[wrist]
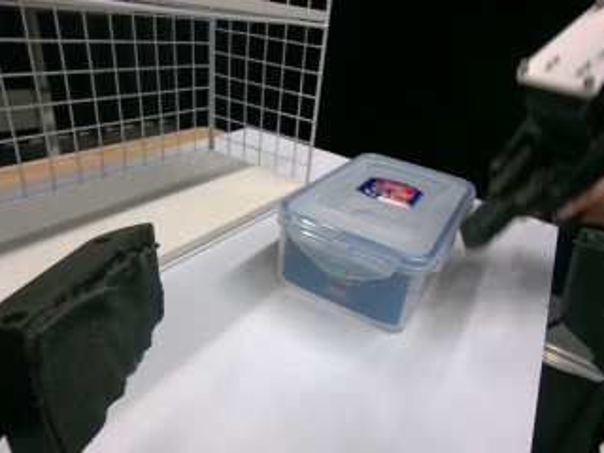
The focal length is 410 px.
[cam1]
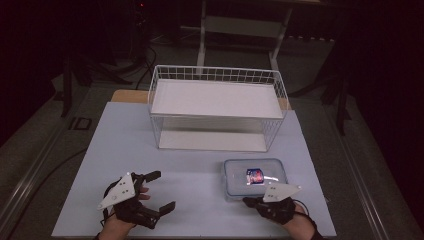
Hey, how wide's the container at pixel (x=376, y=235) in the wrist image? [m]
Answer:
0.123
